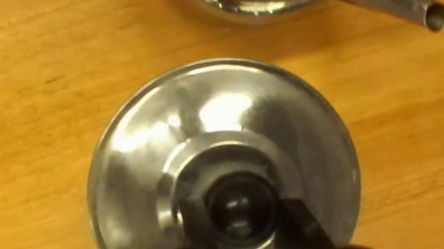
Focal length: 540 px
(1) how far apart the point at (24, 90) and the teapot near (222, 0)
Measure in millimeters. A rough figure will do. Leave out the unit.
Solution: 128
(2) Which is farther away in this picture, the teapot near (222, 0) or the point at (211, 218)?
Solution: teapot near (222, 0)
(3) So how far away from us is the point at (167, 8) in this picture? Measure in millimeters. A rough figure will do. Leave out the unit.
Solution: 308
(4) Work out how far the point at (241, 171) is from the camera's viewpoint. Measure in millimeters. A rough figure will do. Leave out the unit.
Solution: 168
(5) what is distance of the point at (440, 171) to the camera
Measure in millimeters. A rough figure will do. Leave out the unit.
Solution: 344
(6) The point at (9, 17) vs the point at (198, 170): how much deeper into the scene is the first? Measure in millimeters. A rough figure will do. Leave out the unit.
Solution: 125
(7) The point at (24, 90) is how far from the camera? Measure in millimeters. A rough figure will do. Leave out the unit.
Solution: 301
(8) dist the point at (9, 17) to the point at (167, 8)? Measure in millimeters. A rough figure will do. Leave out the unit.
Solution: 89
